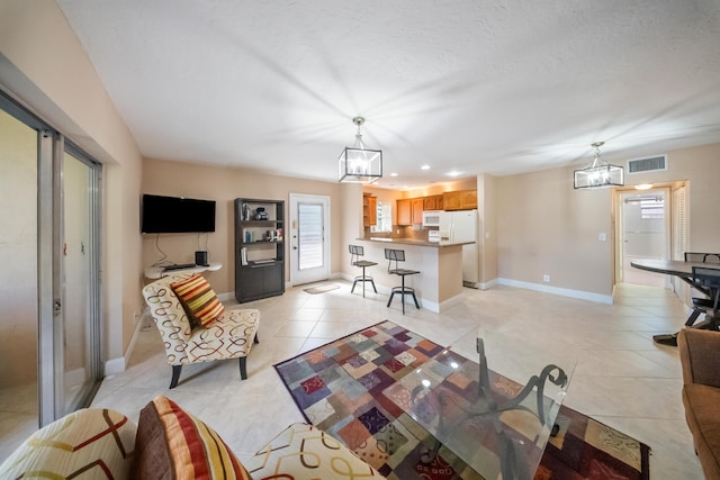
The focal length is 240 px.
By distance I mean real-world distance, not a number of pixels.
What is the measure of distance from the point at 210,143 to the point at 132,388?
2.73 metres

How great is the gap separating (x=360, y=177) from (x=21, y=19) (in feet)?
6.68

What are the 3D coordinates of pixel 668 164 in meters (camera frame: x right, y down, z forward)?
(4.52, -1.10, 3.49)

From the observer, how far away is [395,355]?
8.05ft

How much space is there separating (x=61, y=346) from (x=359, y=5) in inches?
105

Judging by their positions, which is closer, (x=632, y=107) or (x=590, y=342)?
(x=632, y=107)

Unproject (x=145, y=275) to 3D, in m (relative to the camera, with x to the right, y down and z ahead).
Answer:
(-3.16, 0.53, 3.53)

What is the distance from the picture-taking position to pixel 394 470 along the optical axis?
133 centimetres

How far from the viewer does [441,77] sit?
177 cm

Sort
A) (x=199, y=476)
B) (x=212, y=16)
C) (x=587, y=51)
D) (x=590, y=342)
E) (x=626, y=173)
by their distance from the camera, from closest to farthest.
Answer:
(x=199, y=476) → (x=212, y=16) → (x=587, y=51) → (x=590, y=342) → (x=626, y=173)

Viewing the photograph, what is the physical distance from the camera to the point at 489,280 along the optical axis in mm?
5109

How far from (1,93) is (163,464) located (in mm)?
1726

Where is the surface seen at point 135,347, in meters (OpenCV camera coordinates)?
(-2.50, 1.20, 2.66)

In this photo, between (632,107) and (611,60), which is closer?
(611,60)

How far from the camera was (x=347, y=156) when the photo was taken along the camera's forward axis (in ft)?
7.67

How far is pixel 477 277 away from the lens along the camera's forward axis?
5020 millimetres

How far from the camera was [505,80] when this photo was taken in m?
1.81

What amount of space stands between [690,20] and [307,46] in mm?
2134

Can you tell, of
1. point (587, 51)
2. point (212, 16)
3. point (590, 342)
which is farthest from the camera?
point (590, 342)

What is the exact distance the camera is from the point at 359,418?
168 cm

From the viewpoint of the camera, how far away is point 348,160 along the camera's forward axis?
2355 mm

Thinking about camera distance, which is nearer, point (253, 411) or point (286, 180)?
point (253, 411)

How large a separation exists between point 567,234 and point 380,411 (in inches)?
188
